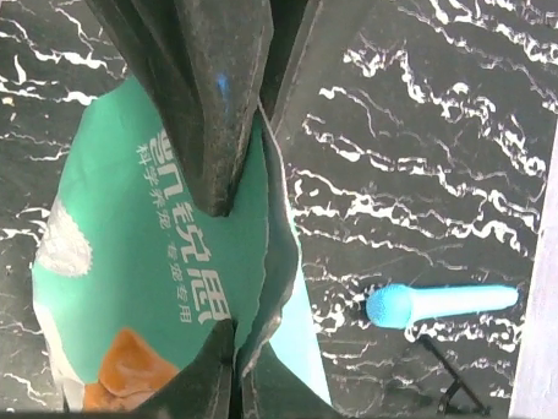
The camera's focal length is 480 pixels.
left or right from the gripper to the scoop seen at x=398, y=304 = Right
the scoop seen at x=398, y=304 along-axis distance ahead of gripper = 224 mm
